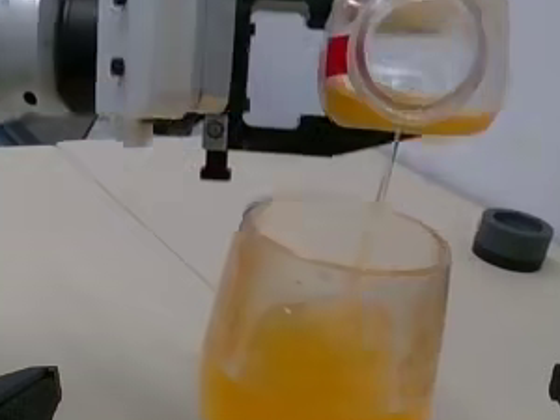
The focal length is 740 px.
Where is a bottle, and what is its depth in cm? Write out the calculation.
Location: (415, 55)
Edge pixels: (322, 58), (506, 58)
Apparent size = 506 - 322 = 184 px
Physical size ≈ 5.6 cm
Distance = focal length · physical size / apparent size = 740 · 5.6 / 184 = 22.5 cm
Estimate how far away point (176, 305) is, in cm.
50.0
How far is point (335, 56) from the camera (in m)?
0.231
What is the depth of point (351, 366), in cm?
19.3
